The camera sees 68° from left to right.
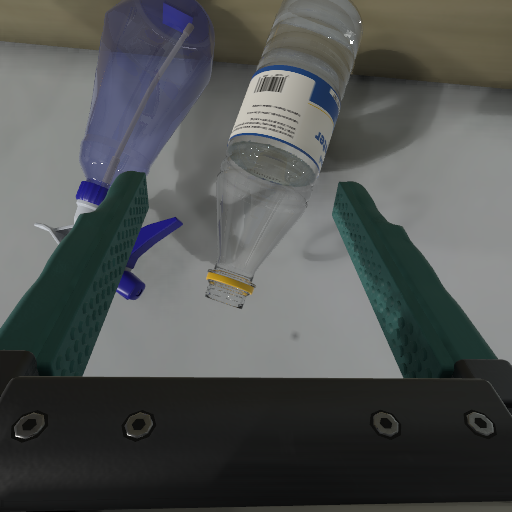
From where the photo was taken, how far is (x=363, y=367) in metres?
0.263

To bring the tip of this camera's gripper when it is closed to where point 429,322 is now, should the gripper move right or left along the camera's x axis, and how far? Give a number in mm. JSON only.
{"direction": "right", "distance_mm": 48}

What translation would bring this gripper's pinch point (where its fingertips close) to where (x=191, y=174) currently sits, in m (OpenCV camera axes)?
(-0.052, -0.046, 0.176)

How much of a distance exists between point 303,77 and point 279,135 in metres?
0.041

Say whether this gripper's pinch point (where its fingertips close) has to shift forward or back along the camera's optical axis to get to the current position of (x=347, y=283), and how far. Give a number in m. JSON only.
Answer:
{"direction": "forward", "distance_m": 0.114}

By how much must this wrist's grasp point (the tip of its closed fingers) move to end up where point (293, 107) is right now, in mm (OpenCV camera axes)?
(28, -63, 65)

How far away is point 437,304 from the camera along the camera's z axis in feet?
0.323

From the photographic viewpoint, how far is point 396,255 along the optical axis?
0.116 m

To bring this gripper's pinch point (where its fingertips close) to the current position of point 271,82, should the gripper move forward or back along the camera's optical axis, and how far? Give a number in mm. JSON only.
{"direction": "forward", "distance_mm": 70}

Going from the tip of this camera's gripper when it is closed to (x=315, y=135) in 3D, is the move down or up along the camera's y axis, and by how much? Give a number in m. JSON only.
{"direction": "up", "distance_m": 0.048}

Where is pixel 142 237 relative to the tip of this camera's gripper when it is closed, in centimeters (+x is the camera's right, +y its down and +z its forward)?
(-7.6, 1.3, 10.7)

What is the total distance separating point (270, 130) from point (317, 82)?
0.145 ft

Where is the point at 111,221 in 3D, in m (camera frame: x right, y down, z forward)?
(-0.047, -0.011, 0.123)

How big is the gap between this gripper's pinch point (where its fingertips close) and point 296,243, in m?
0.138

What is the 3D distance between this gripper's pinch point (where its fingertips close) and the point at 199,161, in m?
0.191

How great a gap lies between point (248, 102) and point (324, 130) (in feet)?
0.169

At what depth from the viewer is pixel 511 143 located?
10.67 inches

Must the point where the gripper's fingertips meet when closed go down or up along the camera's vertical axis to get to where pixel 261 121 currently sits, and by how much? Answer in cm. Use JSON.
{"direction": "up", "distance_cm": 5.5}

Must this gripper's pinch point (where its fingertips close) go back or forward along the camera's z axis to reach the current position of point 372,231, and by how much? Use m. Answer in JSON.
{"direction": "back", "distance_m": 0.036}

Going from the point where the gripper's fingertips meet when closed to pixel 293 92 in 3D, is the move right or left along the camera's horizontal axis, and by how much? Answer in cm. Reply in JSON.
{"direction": "right", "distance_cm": 2.8}
